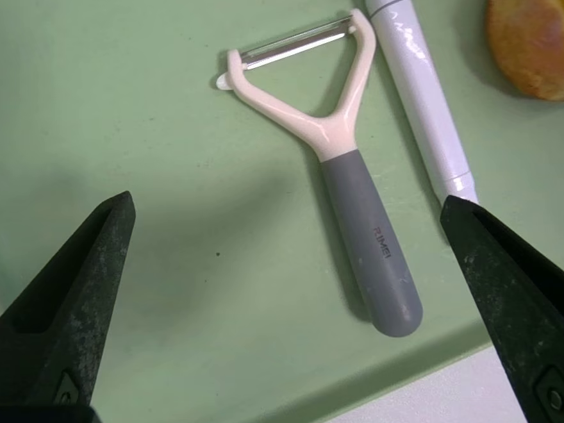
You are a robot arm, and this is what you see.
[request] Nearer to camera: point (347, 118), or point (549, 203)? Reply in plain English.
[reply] Looking at point (347, 118) and point (549, 203), what sits nearer the lens is point (347, 118).
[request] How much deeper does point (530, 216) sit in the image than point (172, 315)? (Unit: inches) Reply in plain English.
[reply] Point (530, 216) is farther from the camera than point (172, 315) by 1.4 inches.
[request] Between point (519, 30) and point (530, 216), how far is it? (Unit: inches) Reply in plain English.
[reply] Measured in 3D, the distance from point (530, 216) to point (519, 30) is 3.5 inches.
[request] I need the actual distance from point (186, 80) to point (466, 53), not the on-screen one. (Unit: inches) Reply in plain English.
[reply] The segment joining point (186, 80) and point (466, 53) has a length of 5.2 inches.
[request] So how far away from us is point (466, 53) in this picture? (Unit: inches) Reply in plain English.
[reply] Measured from the camera, point (466, 53) is 8.0 inches away.
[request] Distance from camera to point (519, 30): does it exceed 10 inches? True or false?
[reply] false
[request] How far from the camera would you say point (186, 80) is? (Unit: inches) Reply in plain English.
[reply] The distance from the camera to point (186, 80) is 7.0 inches.
